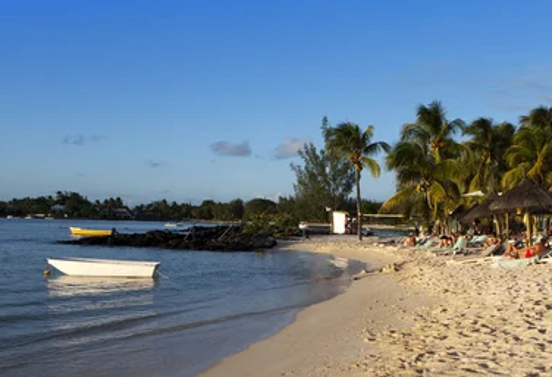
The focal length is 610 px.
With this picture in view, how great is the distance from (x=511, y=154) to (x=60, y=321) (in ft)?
72.9

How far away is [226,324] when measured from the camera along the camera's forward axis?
11163mm

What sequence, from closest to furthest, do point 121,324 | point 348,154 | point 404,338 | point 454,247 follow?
1. point 404,338
2. point 121,324
3. point 454,247
4. point 348,154

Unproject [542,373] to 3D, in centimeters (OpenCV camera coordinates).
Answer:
(252, 175, 550)

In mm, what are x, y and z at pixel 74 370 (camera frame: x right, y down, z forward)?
(-2544, 2307, 7765)

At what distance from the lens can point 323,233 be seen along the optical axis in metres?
53.7

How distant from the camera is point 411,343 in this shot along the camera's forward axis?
764 centimetres

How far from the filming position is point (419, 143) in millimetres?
33720

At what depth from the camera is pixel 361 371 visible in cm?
645

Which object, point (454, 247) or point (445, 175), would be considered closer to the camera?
point (454, 247)

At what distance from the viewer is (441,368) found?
6074mm

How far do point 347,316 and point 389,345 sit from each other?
3308 millimetres

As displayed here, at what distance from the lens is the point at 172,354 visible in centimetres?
861

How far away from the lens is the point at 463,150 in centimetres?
3484

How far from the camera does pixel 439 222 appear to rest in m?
34.3

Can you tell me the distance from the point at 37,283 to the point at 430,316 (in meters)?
13.4

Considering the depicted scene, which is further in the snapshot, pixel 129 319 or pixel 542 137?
pixel 542 137

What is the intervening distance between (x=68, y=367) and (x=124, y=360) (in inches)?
28.0

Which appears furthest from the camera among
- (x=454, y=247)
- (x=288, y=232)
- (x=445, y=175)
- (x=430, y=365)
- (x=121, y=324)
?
(x=288, y=232)

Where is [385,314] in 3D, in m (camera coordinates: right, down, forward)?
(1.98, 2.28, 10.79)

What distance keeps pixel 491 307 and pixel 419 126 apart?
2468cm

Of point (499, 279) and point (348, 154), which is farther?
point (348, 154)

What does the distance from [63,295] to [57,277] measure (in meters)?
5.38
